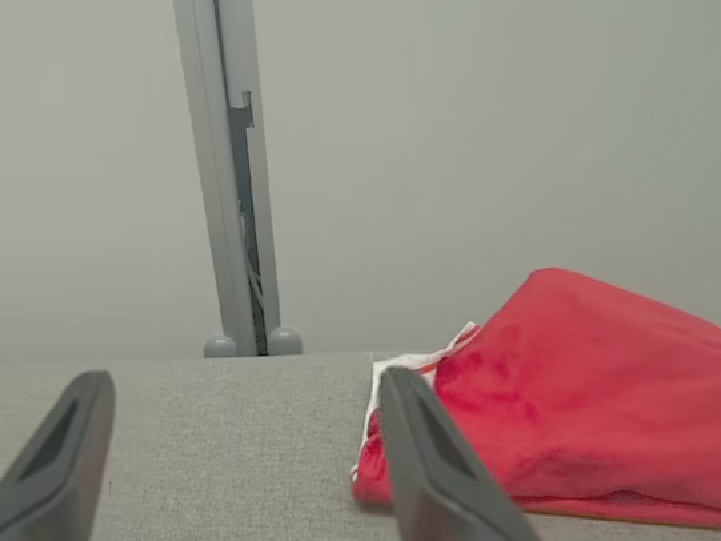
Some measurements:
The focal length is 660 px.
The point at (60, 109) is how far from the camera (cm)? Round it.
Approximately 62 centimeters
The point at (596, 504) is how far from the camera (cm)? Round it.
Approximately 30 centimeters
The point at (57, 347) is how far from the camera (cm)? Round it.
Approximately 72 centimeters
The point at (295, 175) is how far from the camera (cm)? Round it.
Approximately 69 centimeters
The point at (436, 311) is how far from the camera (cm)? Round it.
Approximately 75 centimeters
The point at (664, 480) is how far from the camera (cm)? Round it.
Approximately 29 centimeters
